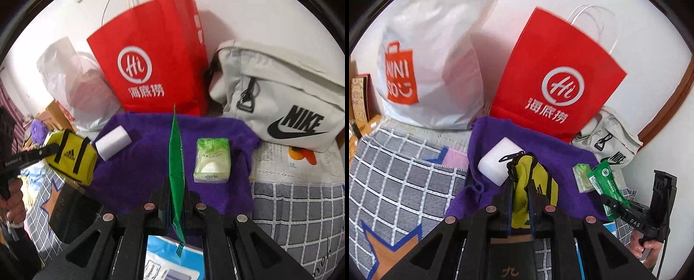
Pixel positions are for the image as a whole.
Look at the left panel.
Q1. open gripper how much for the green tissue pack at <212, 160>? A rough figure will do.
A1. 5cm

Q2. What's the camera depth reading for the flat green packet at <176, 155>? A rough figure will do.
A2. 10cm

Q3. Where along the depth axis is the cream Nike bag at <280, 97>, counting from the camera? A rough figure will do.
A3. 15cm

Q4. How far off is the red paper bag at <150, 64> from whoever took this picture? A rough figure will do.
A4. 21cm

